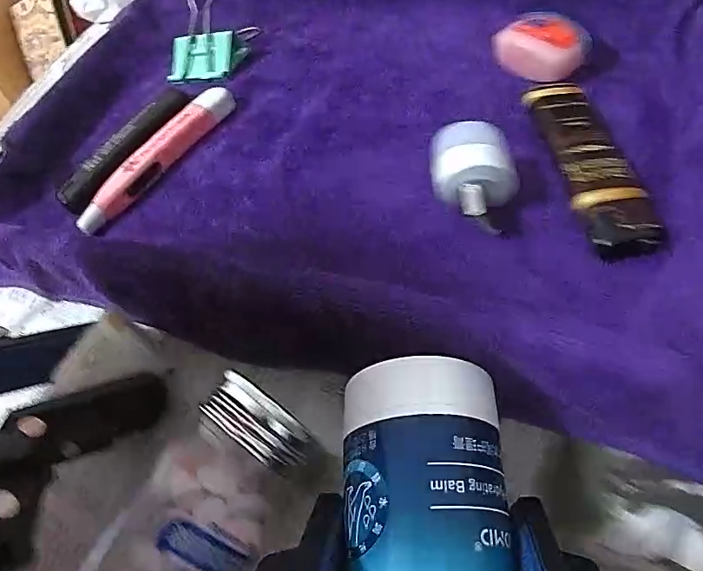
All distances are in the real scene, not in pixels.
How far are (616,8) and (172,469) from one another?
24.8cm

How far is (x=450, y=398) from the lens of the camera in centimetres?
10.2

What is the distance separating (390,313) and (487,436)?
0.034 m

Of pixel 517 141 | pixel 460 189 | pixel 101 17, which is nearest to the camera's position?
pixel 460 189

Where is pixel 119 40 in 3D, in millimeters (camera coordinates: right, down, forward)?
(-151, -160, 294)

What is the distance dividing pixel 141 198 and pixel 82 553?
14.6cm

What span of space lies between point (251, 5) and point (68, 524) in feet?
0.922

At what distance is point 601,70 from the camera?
0.195 meters

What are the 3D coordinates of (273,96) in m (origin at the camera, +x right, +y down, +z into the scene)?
(-0.038, -0.088, 0.237)

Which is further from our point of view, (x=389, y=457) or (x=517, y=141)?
(x=517, y=141)

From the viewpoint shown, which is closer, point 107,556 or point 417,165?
point 107,556

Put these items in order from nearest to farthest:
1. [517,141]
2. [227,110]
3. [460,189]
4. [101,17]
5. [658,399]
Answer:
1. [658,399]
2. [460,189]
3. [517,141]
4. [227,110]
5. [101,17]

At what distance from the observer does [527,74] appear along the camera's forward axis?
7.80 inches

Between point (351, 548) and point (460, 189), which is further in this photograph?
point (460, 189)

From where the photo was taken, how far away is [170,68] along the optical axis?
29.0cm

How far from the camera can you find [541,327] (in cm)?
10.4

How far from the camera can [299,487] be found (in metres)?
0.135

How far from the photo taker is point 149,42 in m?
0.301

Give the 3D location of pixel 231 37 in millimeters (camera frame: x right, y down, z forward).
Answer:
(-65, -130, 253)

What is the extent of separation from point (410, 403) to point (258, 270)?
0.176 ft

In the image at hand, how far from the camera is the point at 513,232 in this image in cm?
15.9

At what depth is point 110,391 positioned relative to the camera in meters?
0.142

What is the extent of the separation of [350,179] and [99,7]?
1.236 ft
